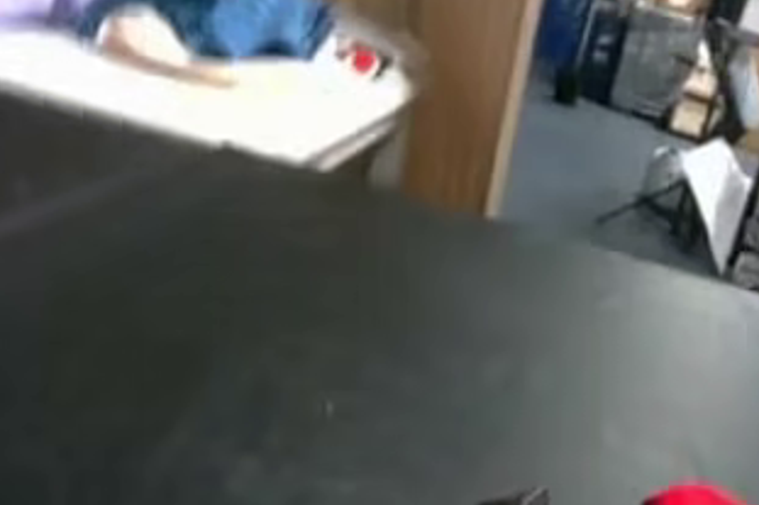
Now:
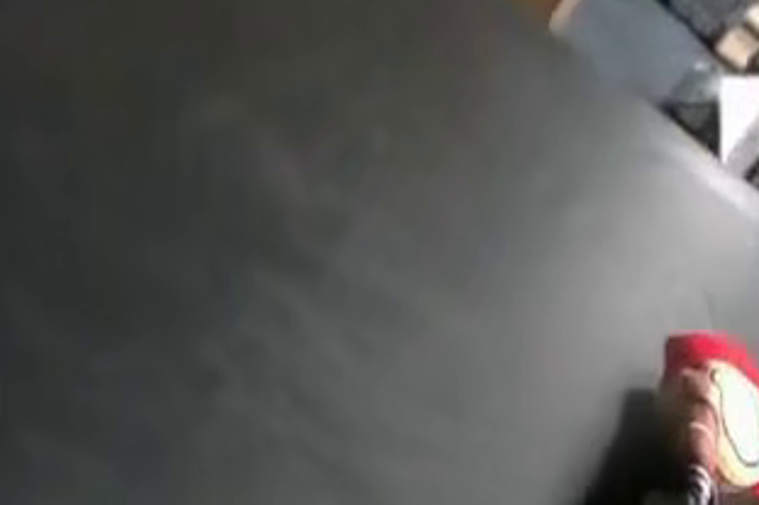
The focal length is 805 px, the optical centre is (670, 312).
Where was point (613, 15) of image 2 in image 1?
[566, 135]
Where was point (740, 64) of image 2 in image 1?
[696, 133]
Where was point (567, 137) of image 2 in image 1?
[509, 314]
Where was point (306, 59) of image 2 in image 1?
[247, 354]
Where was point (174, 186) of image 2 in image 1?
out of view
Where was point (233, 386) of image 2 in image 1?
out of view
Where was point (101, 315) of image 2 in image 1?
out of view
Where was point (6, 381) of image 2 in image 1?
out of view
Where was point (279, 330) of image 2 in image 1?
out of view
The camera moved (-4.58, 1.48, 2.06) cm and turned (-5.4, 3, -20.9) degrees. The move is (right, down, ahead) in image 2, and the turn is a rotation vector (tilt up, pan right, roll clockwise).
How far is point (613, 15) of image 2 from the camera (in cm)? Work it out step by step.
Match in image 1: (566, 135)
Lens distortion: small
Without the rotation = (566, 135) rotated by (5.4, -3, 20.9) degrees = (607, 19)
Disparity in x = 607 - 613 = -6 px, too small to triangulate
Estimated depth ≈ 474.4 cm
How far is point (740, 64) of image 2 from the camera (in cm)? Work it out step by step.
Match in image 1: (696, 133)
Lens distortion: small
Without the rotation = (696, 133) rotated by (5.4, -3, 20.9) degrees = (732, 68)
Disparity in x = 732 - 740 = -8 px, too small to triangulate
Estimated depth ≈ 585.0 cm
